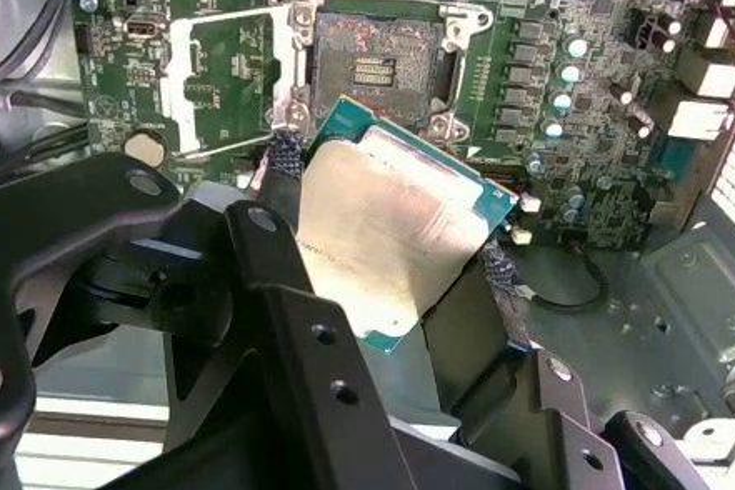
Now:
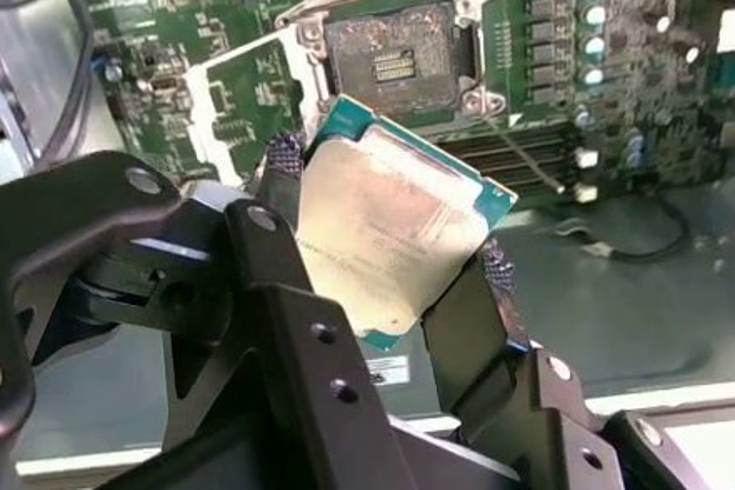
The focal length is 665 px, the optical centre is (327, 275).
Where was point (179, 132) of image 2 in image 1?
[142, 81]
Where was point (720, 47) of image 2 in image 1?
[671, 131]
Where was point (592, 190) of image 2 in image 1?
[527, 235]
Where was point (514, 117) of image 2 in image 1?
[473, 149]
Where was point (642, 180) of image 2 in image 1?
[572, 236]
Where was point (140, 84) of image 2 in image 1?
[115, 22]
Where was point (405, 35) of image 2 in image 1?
[392, 45]
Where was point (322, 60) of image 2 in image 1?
[306, 47]
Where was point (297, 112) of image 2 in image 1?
[269, 92]
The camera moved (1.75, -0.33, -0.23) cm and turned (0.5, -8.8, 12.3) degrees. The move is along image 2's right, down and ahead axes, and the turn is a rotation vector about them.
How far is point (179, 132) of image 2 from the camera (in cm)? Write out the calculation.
Same point in image 1: (142, 81)
Lens distortion: small
Without the rotation = (142, 81) rotated by (-0.5, 8.8, -12.3) degrees = (213, 125)
Parallax in x = 213 - 179 = 34 px
Pixels from centre = 213 - 327 = -114 px
Depth = (focal length * move right - pixels from centre * move ahead) / parallax = (665 * 1.75 - (-114) * (-0.23)) / 34 = (1163.75 - 26.22) / 34 = 1137.53 / 34 = 33.5 cm
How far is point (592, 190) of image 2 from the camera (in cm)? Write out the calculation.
Same point in image 1: (527, 235)
Lens distortion: small
Without the rotation = (527, 235) rotated by (-0.5, 8.8, -12.3) degrees = (630, 183)
Parallax in x = 630 - 592 = 38 px
Pixels from centre = 630 - 327 = 303 px
Depth = (focal length * move right - pixels from centre * move ahead) / parallax = (665 * 1.75 - 303 * (-0.23)) / 38 = (1163.75 - (-69.69)) / 38 = 1233.44 / 38 = 32.5 cm
